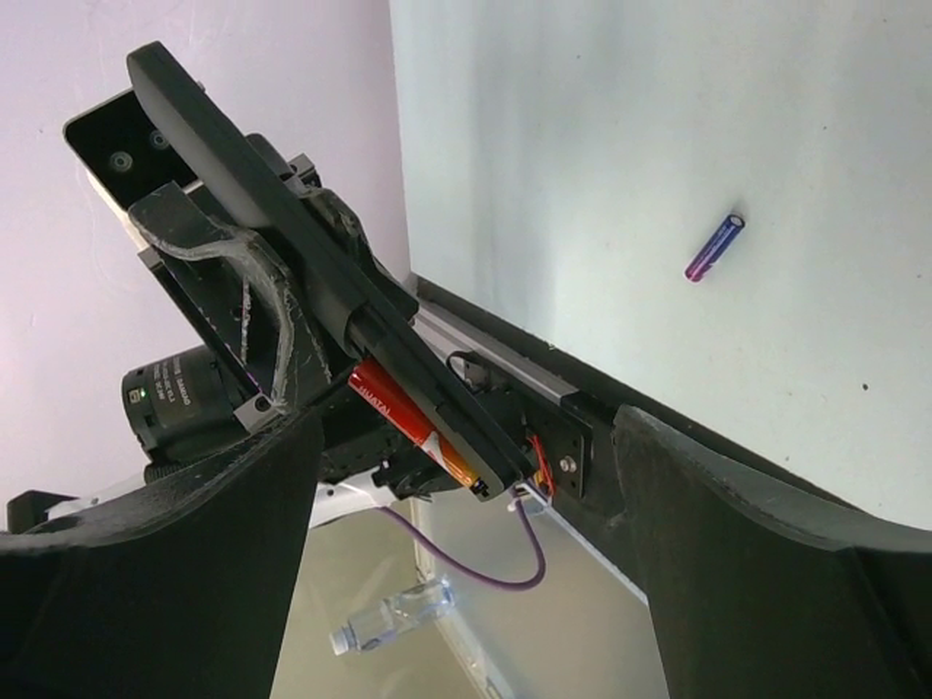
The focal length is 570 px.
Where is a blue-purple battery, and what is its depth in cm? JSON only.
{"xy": [733, 224], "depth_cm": 29.2}
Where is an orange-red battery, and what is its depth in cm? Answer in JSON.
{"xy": [370, 379], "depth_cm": 14.6}
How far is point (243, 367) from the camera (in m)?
0.198
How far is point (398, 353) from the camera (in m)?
0.136
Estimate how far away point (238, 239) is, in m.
0.148
